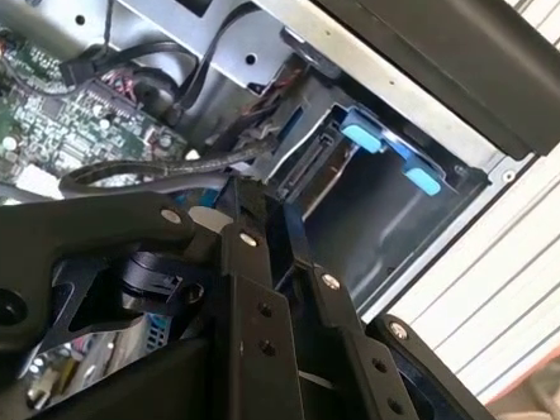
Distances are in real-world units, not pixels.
How far is the spot at pixel (319,48) from the spot at pixel (184,130)? Tell me briefly.
Roughly 18.4 cm.
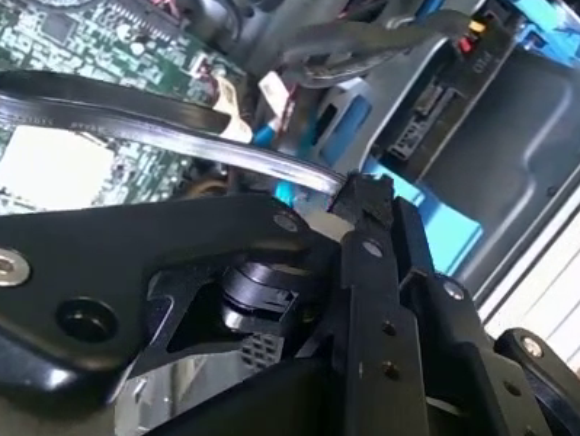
How far is the spot at pixel (557,205) from the spot at pixel (445,37)? Tell me briefly.
Roughly 7.6 cm.
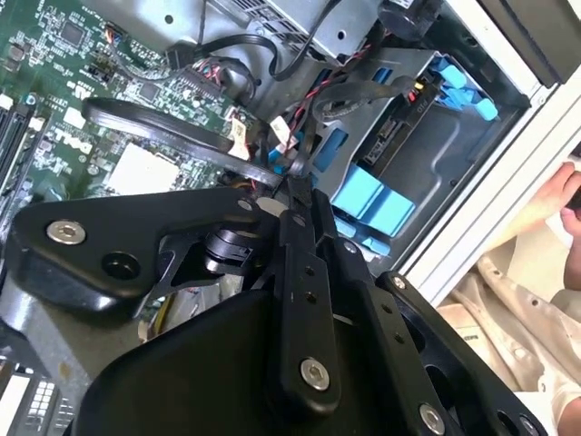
How far is the spot at pixel (192,73) from the spot at pixel (333,154)? Tell me briefly.
Roughly 13.4 cm.
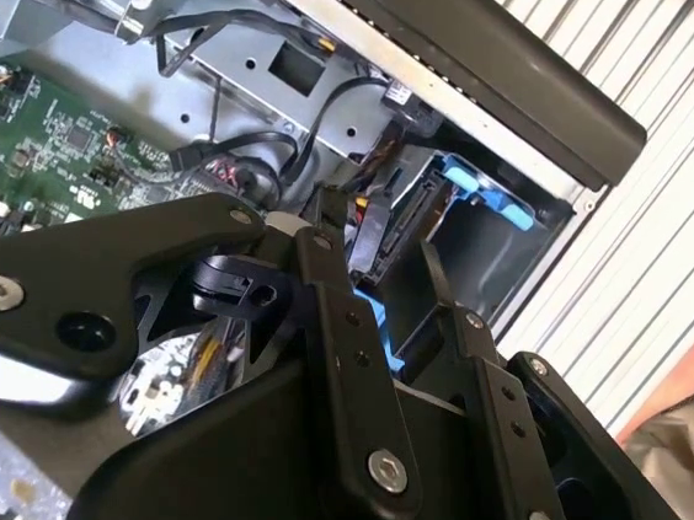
How far is the spot at pixel (30,277) from the spot at pixel (163,322)? Tell me briefly.
Roughly 3.1 cm.
